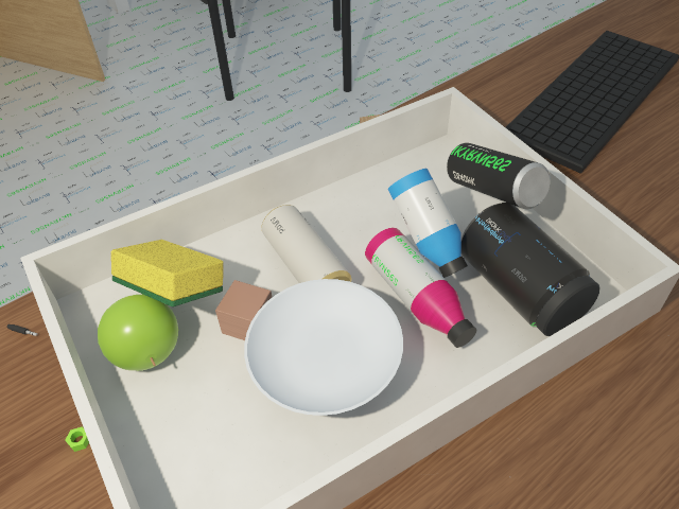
Distance of the bottle at pixel <419, 285> from the lens, in centimeters? Roughly is fine. Return JSON.
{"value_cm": 72}

Measure the jar at pixel <528, 268> to the can at pixel <301, 246>, straight line. I need it in centimeters. Roughly is fine. Return JSON.
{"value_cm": 25}

Estimate, in the real 3D scene, the distance from the point at <474, 277> to the bottle at pixel <419, 285>. I need it in centimeters. Roughly is fine. Return JSON.
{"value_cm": 10}

